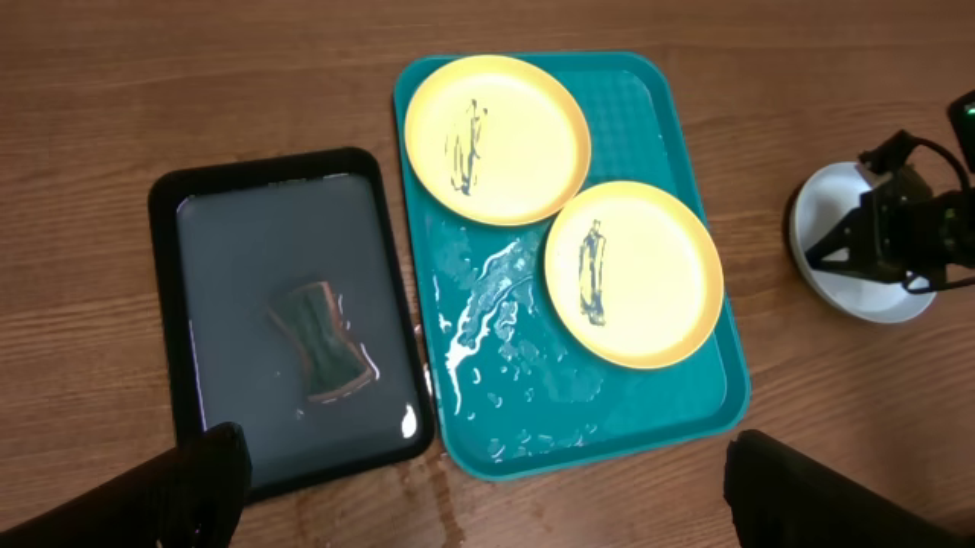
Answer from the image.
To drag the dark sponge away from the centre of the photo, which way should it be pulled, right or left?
left
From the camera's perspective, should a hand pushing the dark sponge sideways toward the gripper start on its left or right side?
left
